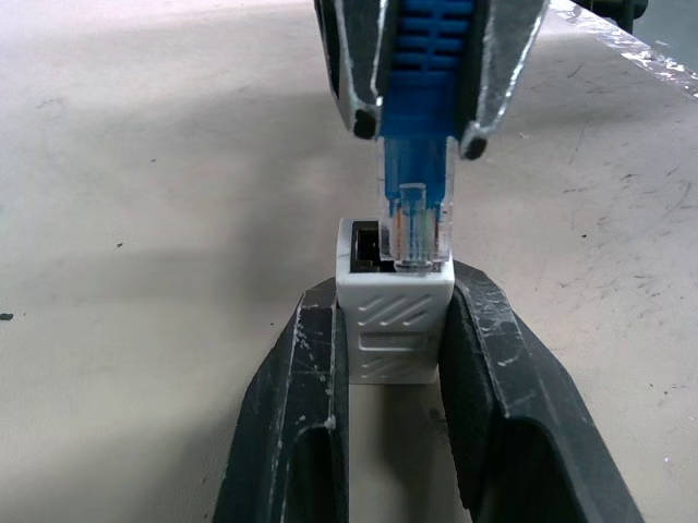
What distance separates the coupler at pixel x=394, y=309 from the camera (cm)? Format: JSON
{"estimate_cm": 8.1}
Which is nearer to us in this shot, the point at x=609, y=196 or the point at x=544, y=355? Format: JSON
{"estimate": "point at x=544, y=355"}
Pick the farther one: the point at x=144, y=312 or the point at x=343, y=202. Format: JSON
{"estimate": "point at x=343, y=202"}
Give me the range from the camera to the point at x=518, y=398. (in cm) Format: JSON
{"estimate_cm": 6.0}
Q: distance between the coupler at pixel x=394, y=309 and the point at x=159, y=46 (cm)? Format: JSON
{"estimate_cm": 20.7}
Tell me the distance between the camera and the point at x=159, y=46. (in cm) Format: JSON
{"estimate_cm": 21.5}
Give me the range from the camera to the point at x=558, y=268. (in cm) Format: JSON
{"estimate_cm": 11.2}
